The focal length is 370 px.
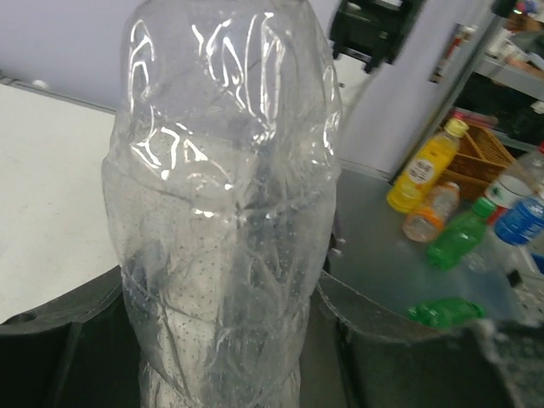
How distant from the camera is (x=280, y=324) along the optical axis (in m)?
0.089

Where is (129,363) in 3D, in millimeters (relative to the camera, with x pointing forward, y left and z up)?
(99, 40, -45)

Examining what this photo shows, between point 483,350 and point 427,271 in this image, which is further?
point 427,271

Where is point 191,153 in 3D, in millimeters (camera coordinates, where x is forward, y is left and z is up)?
(78, 17, 11)

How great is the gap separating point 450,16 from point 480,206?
362 mm

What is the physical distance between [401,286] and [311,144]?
65.4cm

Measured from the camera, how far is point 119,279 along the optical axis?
0.096 metres

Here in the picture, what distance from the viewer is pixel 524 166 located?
0.762 m

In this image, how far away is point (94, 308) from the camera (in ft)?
0.257

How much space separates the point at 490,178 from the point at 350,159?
38.1 centimetres

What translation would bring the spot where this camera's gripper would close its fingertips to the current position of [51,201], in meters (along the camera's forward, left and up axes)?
(0.463, 0.369, 0.023)

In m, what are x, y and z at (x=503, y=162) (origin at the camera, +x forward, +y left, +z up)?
(1.079, -0.638, 0.114)

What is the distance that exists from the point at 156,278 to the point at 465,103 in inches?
57.37

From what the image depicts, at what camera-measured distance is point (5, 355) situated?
0.150 feet

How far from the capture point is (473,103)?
1316mm

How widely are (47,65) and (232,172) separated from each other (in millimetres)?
1012

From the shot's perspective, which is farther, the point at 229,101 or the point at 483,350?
the point at 229,101

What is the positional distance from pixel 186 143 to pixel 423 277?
72.1 cm

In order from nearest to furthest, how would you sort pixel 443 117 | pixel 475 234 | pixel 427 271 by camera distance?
pixel 475 234 → pixel 427 271 → pixel 443 117

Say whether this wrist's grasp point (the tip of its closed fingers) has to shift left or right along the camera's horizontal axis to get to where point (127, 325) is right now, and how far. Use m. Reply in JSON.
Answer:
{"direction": "left", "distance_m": 0.020}

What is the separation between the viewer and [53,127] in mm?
754

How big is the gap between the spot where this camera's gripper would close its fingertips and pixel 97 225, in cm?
53.2

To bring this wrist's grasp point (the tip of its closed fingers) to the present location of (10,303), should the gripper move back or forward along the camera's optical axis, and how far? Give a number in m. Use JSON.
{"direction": "forward", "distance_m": 0.322}

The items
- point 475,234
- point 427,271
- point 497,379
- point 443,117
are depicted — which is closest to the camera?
point 497,379

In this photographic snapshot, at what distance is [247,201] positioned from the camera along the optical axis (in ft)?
0.260

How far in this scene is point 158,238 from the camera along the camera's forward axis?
0.079m

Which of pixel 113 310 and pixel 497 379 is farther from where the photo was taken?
pixel 113 310
